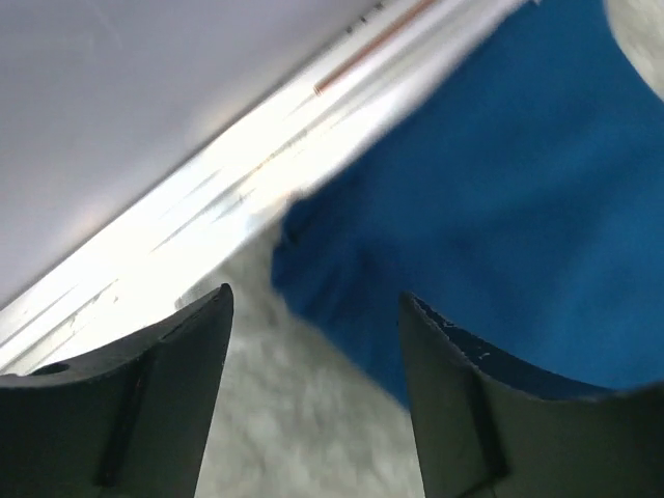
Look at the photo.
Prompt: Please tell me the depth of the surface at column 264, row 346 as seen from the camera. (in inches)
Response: around 8.0 inches

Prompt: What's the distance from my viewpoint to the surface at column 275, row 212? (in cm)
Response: around 19.7 centimeters

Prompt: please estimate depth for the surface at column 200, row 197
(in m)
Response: around 0.201 meters

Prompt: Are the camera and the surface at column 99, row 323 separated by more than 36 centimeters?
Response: nope

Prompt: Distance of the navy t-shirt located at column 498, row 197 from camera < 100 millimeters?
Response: nope

